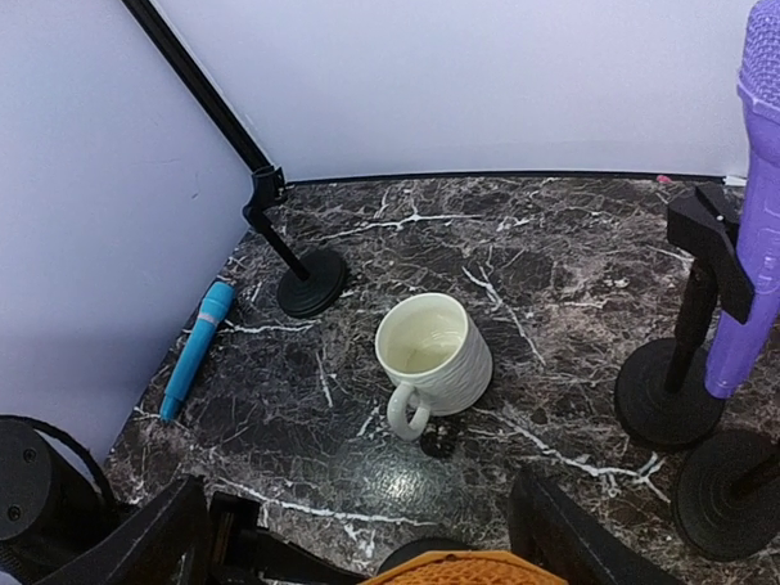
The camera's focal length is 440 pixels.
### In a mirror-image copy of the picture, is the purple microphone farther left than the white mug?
yes

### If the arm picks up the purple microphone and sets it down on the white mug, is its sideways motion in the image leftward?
yes

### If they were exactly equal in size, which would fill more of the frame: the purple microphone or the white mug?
the purple microphone

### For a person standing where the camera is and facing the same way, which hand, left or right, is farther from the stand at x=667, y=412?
left

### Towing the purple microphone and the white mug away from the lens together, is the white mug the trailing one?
no

